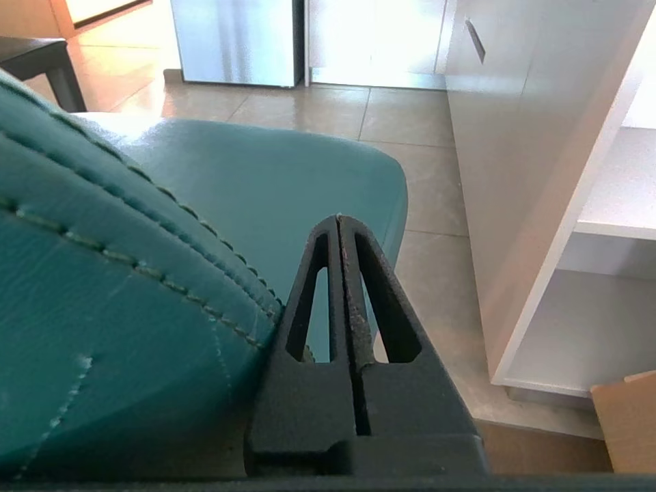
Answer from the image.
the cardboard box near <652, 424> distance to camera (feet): 2
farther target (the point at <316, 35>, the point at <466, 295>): point at <316, 35>
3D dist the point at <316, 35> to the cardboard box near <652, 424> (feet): 7
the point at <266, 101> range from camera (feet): 7
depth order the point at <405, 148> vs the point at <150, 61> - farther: point at <150, 61>
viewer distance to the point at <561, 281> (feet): 3
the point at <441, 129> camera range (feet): 7
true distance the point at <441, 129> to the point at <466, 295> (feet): 4
